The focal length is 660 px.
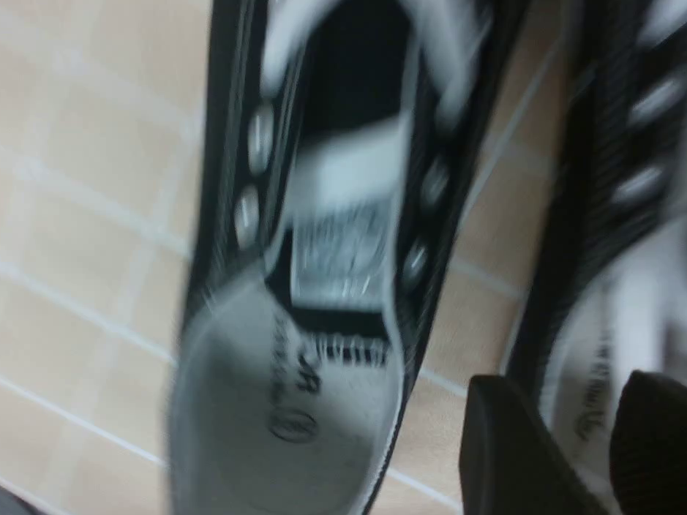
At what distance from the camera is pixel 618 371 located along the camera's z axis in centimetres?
17.0

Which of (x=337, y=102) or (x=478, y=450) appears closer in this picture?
(x=478, y=450)

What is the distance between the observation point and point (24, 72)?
22.1 centimetres

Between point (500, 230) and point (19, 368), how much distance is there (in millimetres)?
178

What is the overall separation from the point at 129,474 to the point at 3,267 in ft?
0.29

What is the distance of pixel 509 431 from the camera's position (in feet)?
0.32

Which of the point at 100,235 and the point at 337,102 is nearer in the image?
the point at 337,102

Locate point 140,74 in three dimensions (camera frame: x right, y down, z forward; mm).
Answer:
(-67, -61, 217)

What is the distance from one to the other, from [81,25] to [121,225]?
6.7 centimetres

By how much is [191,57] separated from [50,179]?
2.59 inches

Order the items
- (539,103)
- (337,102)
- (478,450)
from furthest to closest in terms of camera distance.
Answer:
(539,103) > (337,102) > (478,450)

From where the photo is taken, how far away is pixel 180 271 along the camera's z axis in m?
0.23

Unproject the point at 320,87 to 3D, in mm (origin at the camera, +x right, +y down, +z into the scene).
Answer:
(-5, -35, 136)

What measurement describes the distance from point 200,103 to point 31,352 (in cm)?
11.1

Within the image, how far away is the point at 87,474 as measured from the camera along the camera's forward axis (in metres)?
0.24

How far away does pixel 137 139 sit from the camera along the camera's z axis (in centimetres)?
22.1

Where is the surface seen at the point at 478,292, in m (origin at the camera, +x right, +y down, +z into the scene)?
(0.044, 0.011, 0.219)

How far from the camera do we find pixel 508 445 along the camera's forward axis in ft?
0.31

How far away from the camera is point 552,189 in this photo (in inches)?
8.14

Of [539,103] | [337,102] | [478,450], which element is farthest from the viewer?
[539,103]

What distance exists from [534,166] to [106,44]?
0.473 ft

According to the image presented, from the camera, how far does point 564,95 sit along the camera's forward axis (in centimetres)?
20.2

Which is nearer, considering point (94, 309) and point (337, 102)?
point (337, 102)
